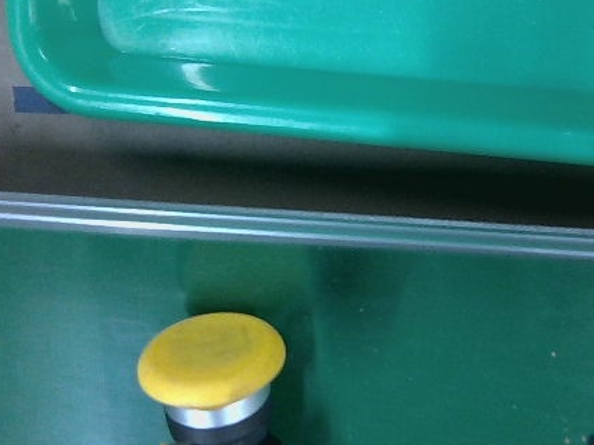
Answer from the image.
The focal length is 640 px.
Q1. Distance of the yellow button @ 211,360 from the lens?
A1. 17.0 cm

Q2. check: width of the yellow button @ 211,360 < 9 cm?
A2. yes

